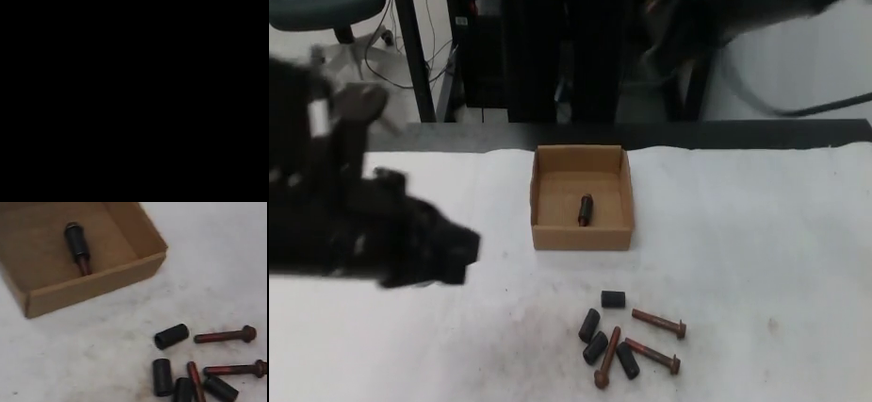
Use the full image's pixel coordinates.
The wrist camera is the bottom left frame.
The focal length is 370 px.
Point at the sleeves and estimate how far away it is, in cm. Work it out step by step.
Position in the image: (161, 377)
Edges: (161, 358), (163, 396)
Apparent size = √((163 − 161)² + (396 − 358)²) = 38 px
Real size ≈ 3.6 cm
Depth = focal length × real size ÷ apparent size = 370 × 3.6 ÷ 38 = 35.1 cm
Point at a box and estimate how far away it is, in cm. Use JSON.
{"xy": [96, 280], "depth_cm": 35.3}
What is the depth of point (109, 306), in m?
0.383
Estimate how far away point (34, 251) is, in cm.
38.0
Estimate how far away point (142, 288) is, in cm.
41.0
